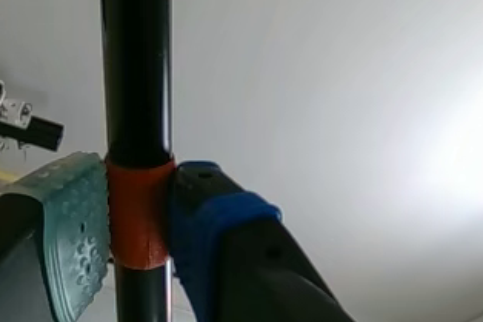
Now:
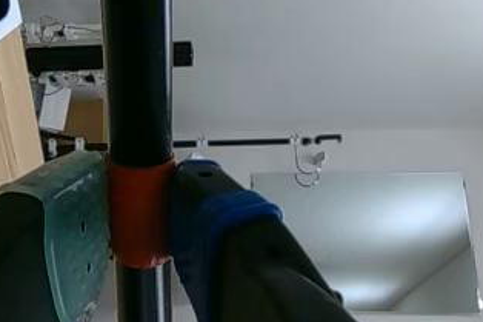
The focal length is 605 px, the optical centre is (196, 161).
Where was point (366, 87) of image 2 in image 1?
hidden
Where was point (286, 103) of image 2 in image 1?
hidden
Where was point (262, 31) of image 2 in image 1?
hidden
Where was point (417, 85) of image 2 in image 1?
hidden
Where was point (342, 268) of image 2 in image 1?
out of view
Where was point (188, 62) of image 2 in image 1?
[53, 147]
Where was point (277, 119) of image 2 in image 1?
hidden
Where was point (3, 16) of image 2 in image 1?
out of view
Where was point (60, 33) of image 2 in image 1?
out of view
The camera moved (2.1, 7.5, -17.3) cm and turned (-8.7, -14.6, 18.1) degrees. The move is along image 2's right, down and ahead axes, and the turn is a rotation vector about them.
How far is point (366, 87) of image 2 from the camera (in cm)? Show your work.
Same point in image 1: hidden, so can't triangulate
Estimated depth ≈ 241.4 cm
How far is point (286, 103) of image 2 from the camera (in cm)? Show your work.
Same point in image 1: hidden, so can't triangulate
Estimated depth ≈ 255.0 cm
